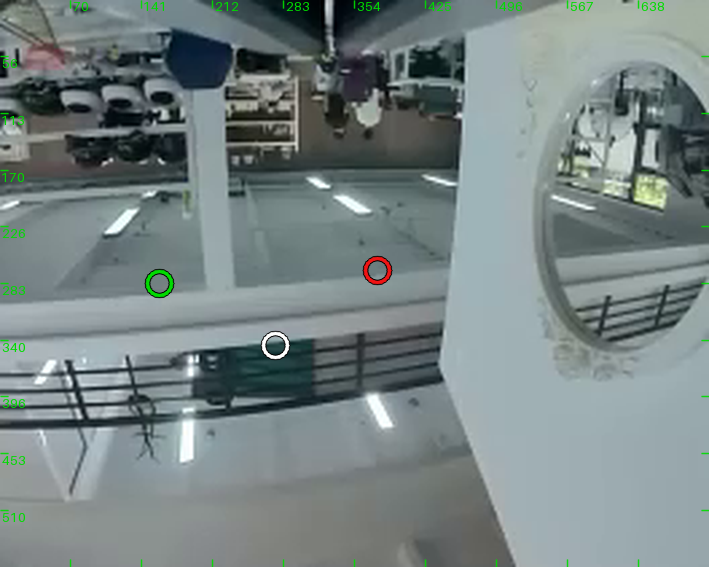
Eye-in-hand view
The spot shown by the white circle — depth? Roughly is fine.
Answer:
Roughly 3.6 metres from the viewpoint.
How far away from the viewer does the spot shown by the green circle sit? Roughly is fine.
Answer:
3.2 metres or so.
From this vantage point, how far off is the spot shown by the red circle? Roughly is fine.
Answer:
About 3.7 metres from the camera.
